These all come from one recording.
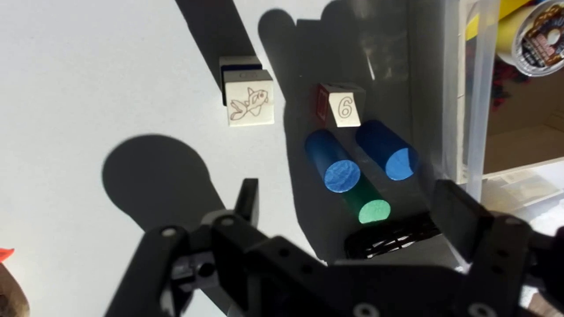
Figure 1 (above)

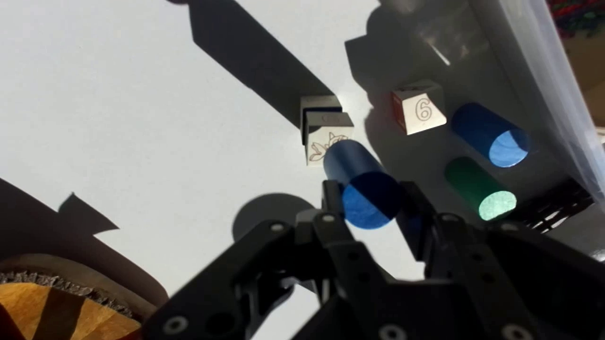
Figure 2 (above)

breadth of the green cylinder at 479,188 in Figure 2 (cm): 2.7
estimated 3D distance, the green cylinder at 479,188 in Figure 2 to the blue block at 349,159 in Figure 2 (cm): 14.1
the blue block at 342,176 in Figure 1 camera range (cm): 24.5
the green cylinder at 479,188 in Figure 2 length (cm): 6.3
